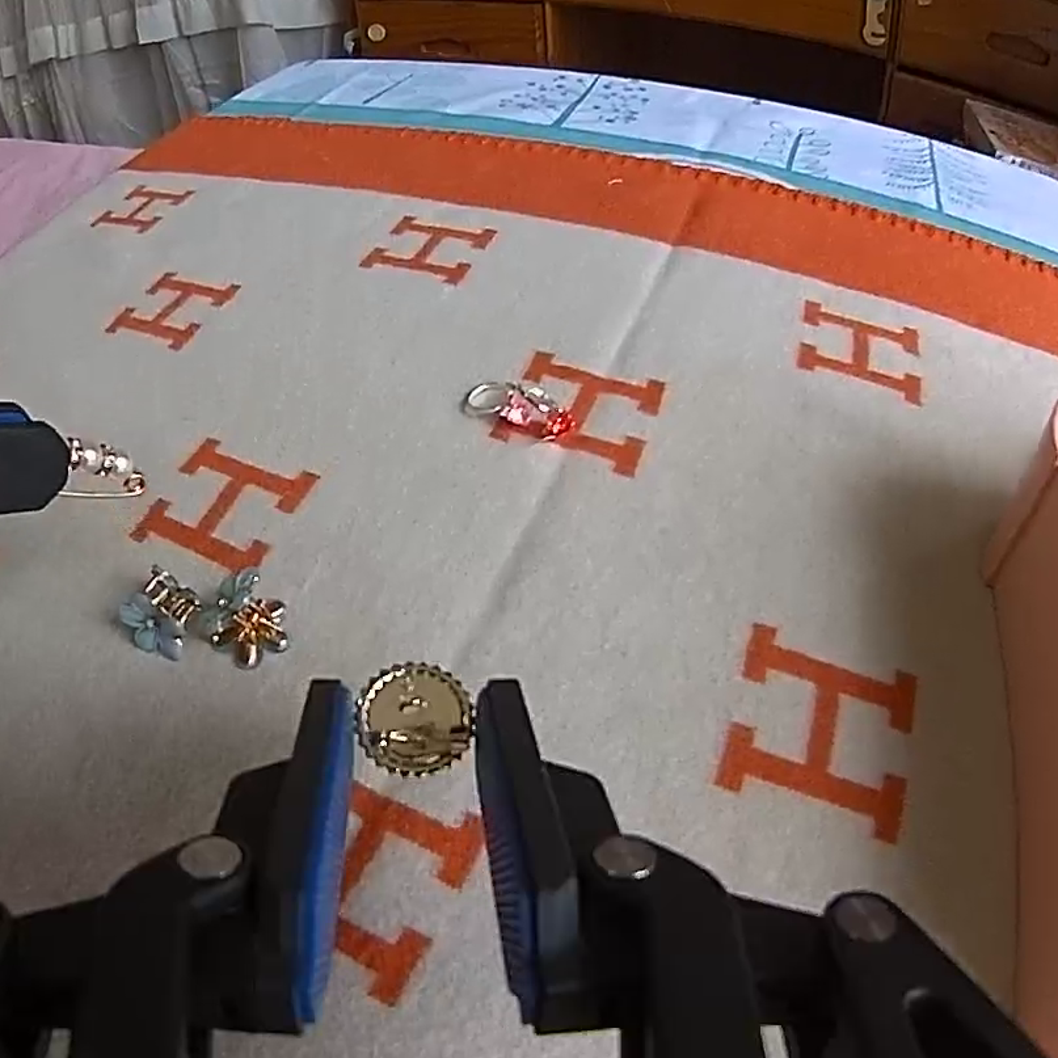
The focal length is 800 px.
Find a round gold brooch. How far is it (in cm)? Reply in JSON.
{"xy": [413, 720], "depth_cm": 12.1}
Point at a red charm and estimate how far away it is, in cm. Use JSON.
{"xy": [522, 412], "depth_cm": 24.2}
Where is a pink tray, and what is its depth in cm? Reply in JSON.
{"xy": [1053, 536], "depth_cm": 14.4}
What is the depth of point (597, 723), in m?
0.17
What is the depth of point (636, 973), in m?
0.06
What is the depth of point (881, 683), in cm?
16.6
